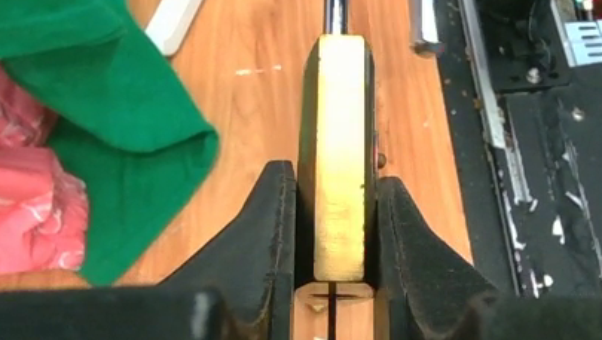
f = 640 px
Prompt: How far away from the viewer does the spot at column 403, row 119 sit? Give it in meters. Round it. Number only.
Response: 0.55

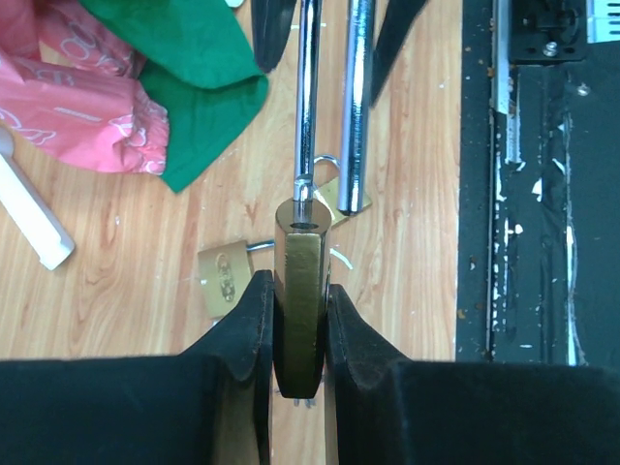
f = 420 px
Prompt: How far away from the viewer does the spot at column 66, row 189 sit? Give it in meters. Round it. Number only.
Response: 0.46

